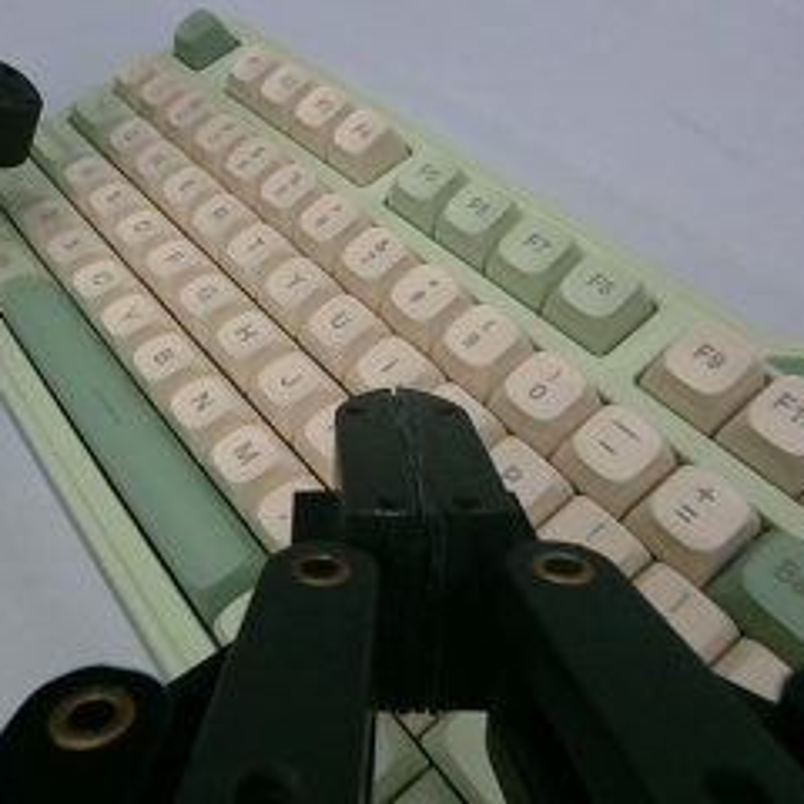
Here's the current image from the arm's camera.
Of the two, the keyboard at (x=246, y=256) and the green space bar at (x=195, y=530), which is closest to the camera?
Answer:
green space bar
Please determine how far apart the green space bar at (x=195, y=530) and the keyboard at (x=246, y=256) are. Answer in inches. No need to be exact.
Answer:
3
